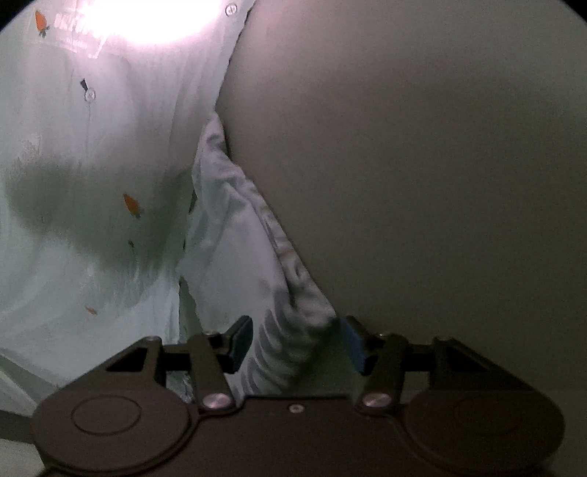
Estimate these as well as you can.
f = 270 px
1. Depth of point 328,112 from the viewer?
19.6 cm.
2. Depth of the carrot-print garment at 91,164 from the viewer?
42.2 cm.
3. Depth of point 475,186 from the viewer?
10.6 cm.
